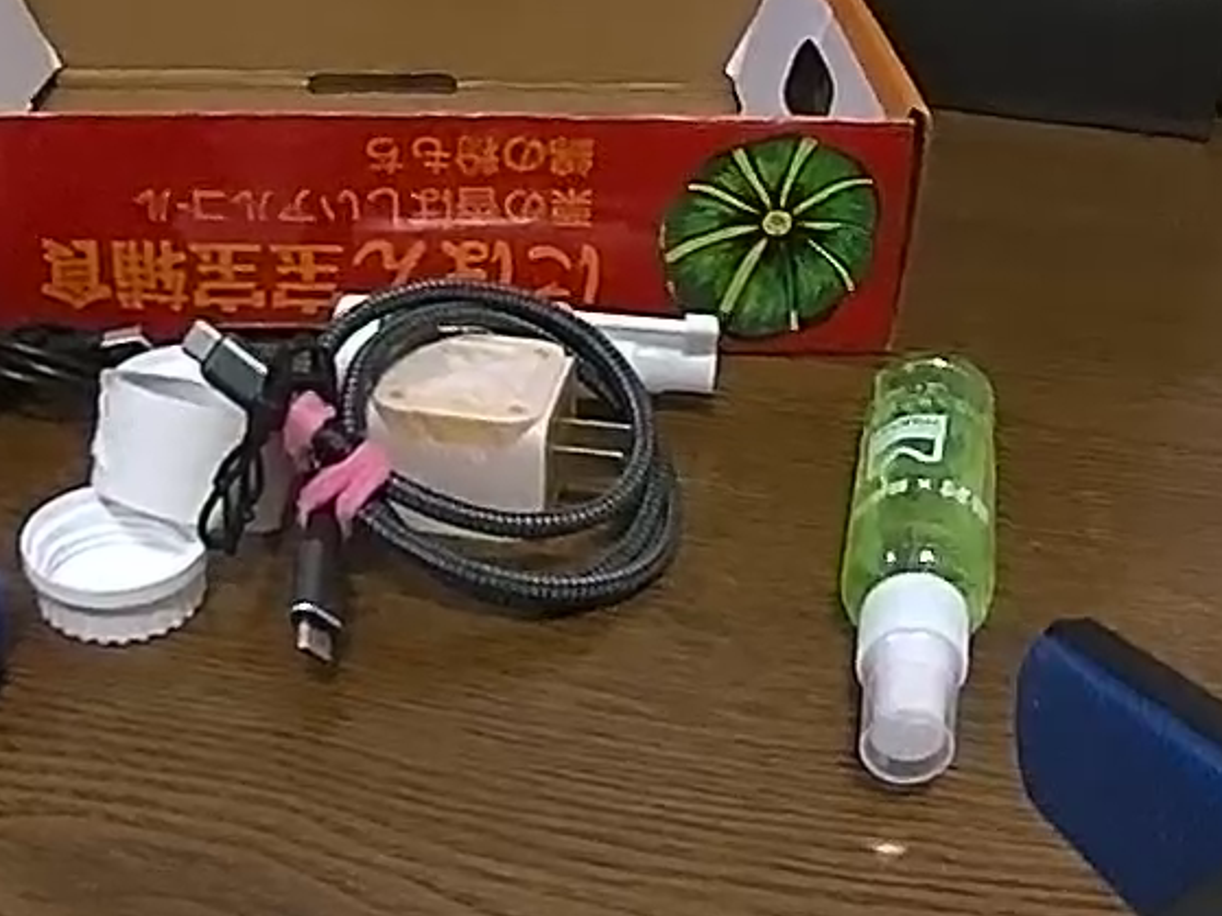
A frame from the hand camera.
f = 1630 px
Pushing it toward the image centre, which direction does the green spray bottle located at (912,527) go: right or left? Left
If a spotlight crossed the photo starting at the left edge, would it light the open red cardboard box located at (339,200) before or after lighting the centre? Before
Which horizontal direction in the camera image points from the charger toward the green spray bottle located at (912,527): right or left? Right
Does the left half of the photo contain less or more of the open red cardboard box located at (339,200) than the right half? More
